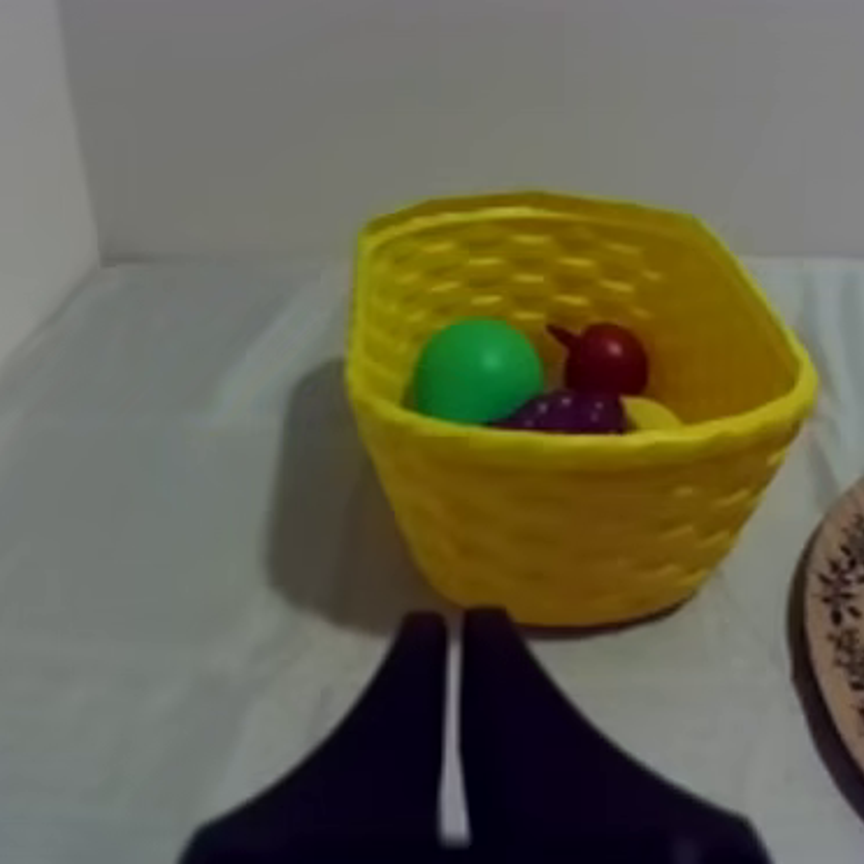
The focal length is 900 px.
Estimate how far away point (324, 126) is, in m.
0.661
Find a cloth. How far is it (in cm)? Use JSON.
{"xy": [98, 649], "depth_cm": 37.8}
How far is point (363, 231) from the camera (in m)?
0.463
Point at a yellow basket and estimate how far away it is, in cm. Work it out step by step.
Location: (570, 528)
Opposite edges: (354, 408), (807, 408)
Apparent size = 807 - 354 = 453 px
Physical size: about 17.1 cm
Distance from the camera = focal length * physical size / apparent size = 900 * 17.1 / 453 = 34.0 cm
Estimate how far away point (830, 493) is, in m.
0.440
